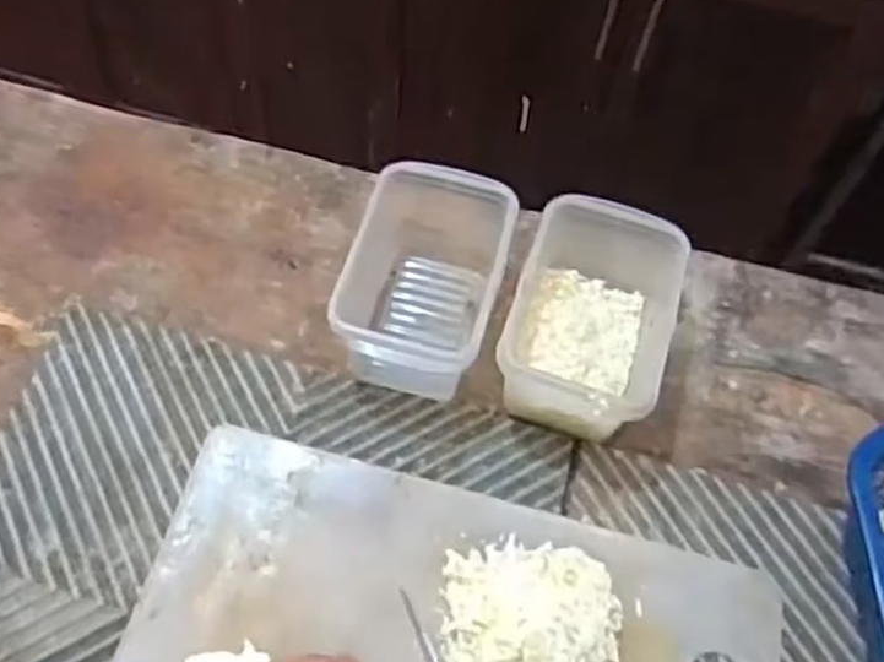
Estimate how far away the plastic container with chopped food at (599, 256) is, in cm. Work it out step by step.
Edge pixels: (631, 207), (559, 430)
Physical size ≈ 16.7 cm
Apparent size = √((631 − 559)² + (430 − 207)²) = 234 px
Focal length ≈ 890 px
Distance from the camera = focal length × physical size / apparent size = 890 × 16.7 / 234 = 63.5 cm
